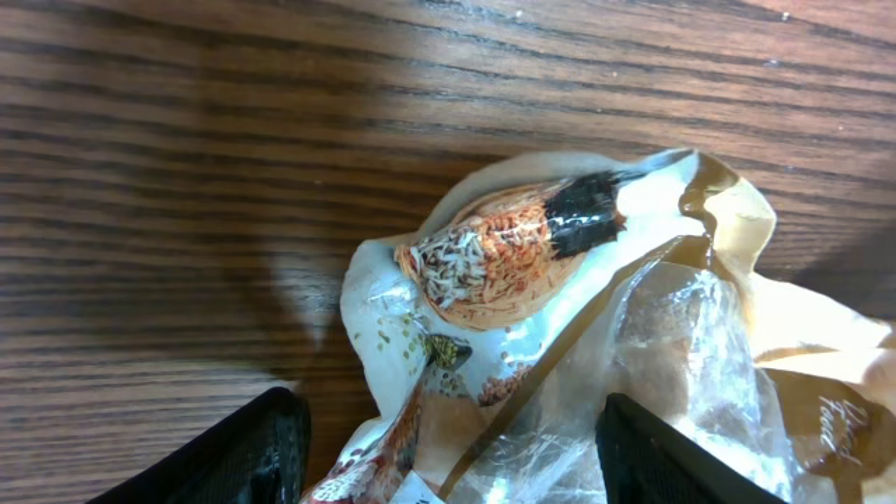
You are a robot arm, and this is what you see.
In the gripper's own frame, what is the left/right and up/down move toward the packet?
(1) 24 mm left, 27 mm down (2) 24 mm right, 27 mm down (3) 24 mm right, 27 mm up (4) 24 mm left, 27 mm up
3

